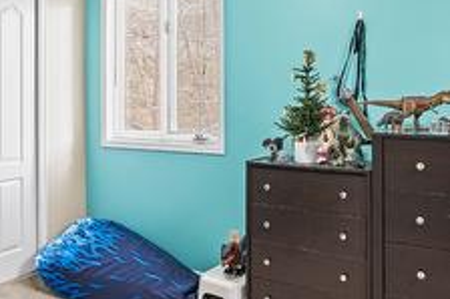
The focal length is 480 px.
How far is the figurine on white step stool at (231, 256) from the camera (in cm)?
301.4
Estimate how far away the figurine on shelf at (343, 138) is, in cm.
265.4
